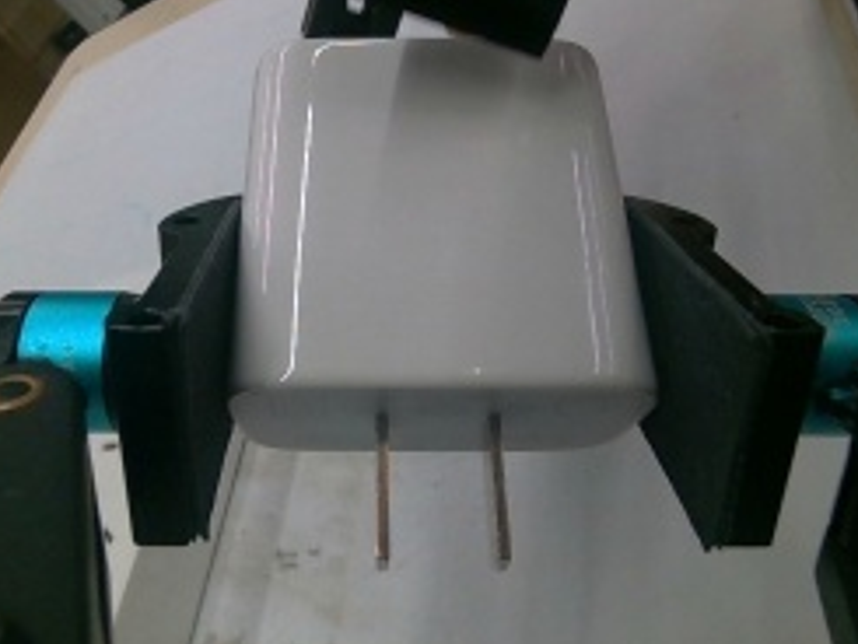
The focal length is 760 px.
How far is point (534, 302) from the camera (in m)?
0.088
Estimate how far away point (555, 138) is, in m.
0.099
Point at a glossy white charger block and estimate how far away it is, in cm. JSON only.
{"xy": [439, 292], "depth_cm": 8.8}
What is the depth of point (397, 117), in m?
0.102
